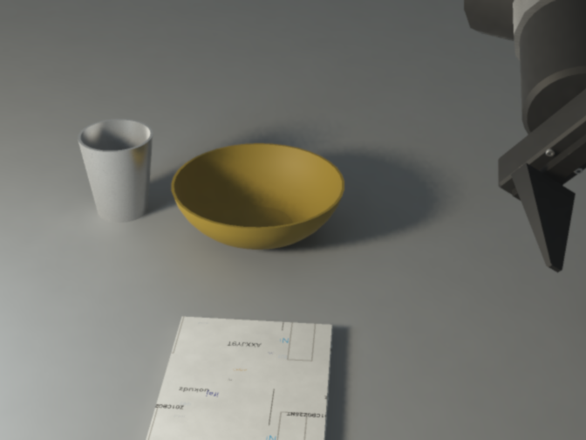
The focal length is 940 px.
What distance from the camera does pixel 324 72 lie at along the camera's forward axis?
144.8cm

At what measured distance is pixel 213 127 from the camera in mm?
1281

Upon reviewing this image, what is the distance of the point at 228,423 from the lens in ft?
2.58

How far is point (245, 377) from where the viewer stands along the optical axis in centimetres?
83.5

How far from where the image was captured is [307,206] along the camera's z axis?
108.2 centimetres

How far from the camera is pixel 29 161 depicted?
1.19 metres

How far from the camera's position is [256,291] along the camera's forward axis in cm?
96.1

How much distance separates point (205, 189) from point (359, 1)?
779 millimetres

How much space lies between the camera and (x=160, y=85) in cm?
139.9

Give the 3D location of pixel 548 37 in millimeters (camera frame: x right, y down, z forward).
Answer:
(155, -111, 571)

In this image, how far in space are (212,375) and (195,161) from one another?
323 mm

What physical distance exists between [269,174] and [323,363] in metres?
0.33

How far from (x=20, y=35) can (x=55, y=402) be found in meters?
0.92

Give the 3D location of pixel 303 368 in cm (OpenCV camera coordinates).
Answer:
(1.0, 13.4, 84.5)

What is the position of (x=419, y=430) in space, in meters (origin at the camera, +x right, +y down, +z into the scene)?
(0.107, 0.178, 0.793)

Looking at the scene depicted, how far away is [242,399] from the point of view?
2.660 feet

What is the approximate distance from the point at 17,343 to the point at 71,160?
1.204 ft
